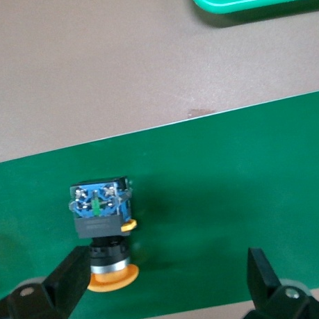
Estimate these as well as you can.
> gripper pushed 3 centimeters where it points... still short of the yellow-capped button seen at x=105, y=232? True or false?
false
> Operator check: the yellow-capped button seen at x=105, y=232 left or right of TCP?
left
